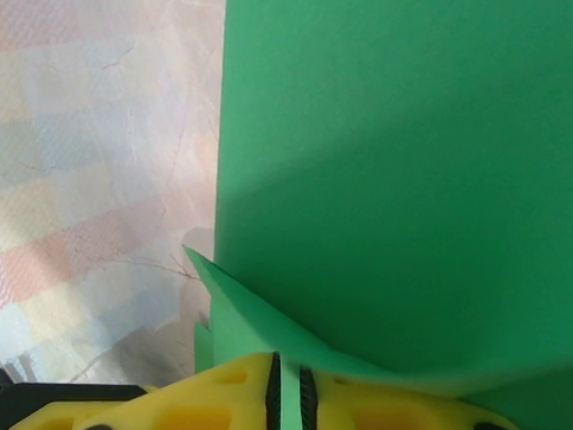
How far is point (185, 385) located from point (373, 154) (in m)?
0.047

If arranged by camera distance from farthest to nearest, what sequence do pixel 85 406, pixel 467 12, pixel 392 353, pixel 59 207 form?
pixel 59 207
pixel 85 406
pixel 392 353
pixel 467 12

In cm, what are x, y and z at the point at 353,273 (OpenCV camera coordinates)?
(1.1, 0.9, 7.4)

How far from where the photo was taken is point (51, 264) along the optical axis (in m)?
0.204

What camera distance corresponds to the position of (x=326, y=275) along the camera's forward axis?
79 mm

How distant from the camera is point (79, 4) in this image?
108mm

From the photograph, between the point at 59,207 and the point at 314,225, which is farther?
the point at 59,207

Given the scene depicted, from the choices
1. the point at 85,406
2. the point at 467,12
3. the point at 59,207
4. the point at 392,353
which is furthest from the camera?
the point at 59,207

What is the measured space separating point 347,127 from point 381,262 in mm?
21

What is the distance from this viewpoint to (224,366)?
0.083m

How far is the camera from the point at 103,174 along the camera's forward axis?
0.132 meters

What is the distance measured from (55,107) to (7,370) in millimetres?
399

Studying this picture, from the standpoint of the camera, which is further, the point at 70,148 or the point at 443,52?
the point at 70,148

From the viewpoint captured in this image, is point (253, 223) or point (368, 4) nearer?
point (368, 4)

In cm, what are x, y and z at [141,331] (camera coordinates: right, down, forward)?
(-4.8, 3.8, 15.4)

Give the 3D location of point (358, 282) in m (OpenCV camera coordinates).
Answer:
(0.011, 0.011, 0.074)

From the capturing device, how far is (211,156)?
3.65 inches

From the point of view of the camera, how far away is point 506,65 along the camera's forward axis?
4.9 cm

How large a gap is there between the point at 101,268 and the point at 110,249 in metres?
0.016

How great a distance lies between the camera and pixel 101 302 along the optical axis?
17.3 cm

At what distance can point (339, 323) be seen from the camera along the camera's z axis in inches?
3.18

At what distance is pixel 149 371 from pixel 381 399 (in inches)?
4.48

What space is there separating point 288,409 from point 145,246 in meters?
0.058
